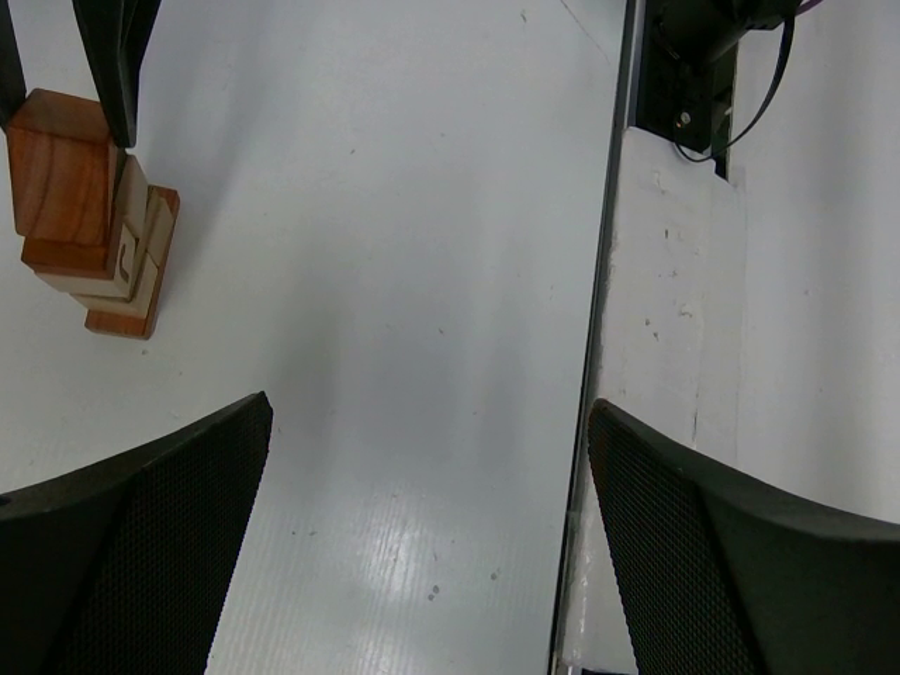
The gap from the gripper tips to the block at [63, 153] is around 0.165 metres.
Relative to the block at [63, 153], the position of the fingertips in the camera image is lower.
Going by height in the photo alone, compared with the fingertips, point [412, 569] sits lower.
